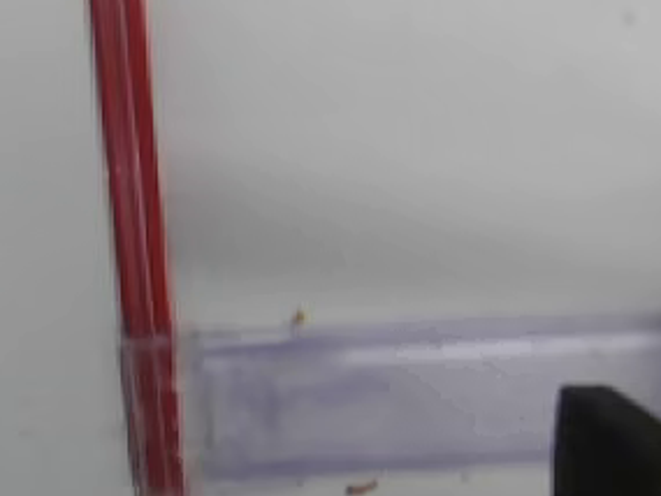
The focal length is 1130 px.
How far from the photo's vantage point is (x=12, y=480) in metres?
0.255

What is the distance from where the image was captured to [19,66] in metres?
0.223

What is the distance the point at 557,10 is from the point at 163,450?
0.415 ft

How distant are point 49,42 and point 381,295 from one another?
3.42 inches

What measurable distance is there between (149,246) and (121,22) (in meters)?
0.048

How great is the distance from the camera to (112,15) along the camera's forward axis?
8.70 inches

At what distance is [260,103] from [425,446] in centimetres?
8.6

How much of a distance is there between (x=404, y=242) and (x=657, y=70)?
61 mm

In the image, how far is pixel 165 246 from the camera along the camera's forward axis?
238mm

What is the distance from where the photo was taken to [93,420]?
25.1 centimetres

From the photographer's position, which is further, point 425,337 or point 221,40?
point 425,337

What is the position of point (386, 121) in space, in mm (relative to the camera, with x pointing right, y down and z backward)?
(11, -26, -232)

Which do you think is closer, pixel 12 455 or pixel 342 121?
pixel 342 121

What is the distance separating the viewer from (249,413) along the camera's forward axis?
0.252m

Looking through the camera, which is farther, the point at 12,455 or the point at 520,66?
the point at 12,455

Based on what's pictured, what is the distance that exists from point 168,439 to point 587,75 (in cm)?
11.9

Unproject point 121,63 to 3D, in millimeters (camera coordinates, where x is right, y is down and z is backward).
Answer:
(-42, -37, -224)

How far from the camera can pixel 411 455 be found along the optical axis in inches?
10.15

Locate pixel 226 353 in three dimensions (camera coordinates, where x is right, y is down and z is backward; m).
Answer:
(-0.023, 0.023, -0.247)

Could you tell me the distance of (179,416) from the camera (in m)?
0.251

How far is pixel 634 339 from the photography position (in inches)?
9.88
